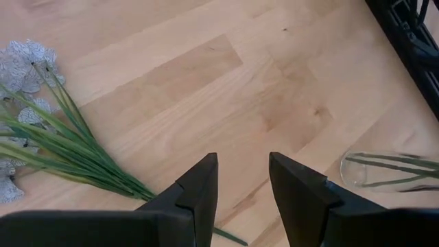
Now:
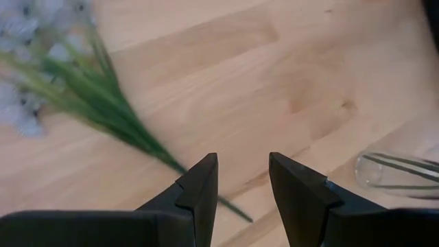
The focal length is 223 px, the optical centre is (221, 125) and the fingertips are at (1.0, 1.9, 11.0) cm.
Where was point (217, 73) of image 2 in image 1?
[190, 105]
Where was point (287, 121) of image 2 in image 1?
[266, 138]
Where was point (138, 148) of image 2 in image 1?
[120, 194]
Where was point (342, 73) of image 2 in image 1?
[309, 84]
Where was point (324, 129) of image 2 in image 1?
[302, 139]
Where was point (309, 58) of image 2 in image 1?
[274, 76]
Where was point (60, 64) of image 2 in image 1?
[31, 126]
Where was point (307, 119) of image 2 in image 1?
[285, 133]
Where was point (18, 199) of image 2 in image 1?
out of view
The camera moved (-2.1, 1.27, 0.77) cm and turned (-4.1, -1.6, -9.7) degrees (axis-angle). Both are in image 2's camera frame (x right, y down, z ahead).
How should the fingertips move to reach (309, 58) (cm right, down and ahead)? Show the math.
Match in image 1: (274, 76)
Lens distortion: small
Without the rotation = (274, 76) rotated by (4.1, 1.6, 9.7) degrees = (291, 69)
Parallax in x = 291 - 309 = -18 px
Pixels from centre = 291 - 221 = 70 px
Depth = (focal length × move right - pixels from centre × move ahead) / parallax = (223 × (-2.1) - 70 × 0.77) / (-18) = (-468.3 - 53.9) / (-18) = -522.2 / (-18) = 29.0 cm
Right of the camera = (x - centre x) × depth / focal length = (309 - 221) × 29.0 / 223 = 11.4 cm
Down from the camera = (y - centre y) × depth / focal length = (58 - 125) × 29.0 / 223 = -8.7 cm
Offset = (right, down, depth) - fingertips = (11.4, -8.7, 29.0) - (1.0, 1.9, 11.0) = (10.4, -10.6, 18.0) cm
Is that point where the fingertips would close? no
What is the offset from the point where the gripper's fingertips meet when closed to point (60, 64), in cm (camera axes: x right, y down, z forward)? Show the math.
Match in image 1: (31, 126)
Lens distortion: small
Without the rotation = (31, 126) rotated by (4.1, 1.6, 9.7) degrees = (44, 79)
Parallax in x = 44 - 60 = -16 px
Pixels from centre = 44 - 221 = -177 px
Depth = (focal length × move right - pixels from centre × move ahead) / parallax = (223 × (-2.1) - (-177) × 0.77) / (-16) = (-468.3 - (-136.29)) / (-16) = -332.01 / (-16) = 20.8 cm
Right of the camera ≈ -15.2 cm
Down from the camera ≈ -5.8 cm
Offset = (right, down, depth) - fingertips = (-15.2, -5.8, 20.8) - (1.0, 1.9, 11.0) = (-16.2, -7.7, 9.8) cm
Is that point where the fingertips would close? no
